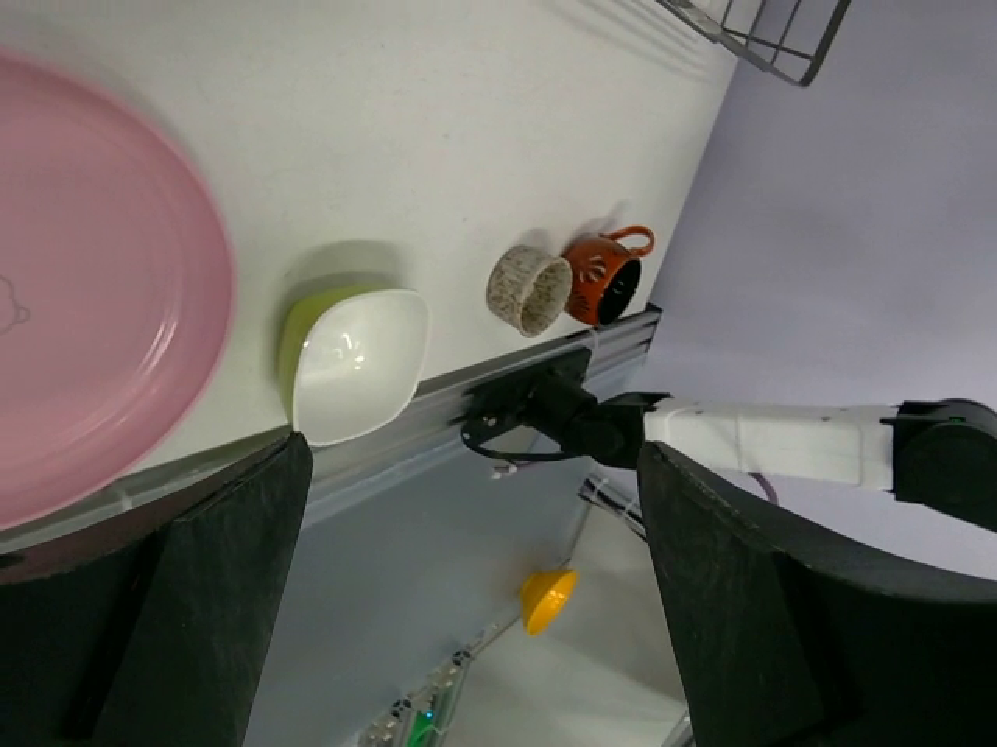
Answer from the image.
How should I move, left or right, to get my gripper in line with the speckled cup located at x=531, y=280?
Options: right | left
right
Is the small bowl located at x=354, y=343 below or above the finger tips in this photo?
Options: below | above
above
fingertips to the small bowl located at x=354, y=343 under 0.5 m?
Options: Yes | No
Yes
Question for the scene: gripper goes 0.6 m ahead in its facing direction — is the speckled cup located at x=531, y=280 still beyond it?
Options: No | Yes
No
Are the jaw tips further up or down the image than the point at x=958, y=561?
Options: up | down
up
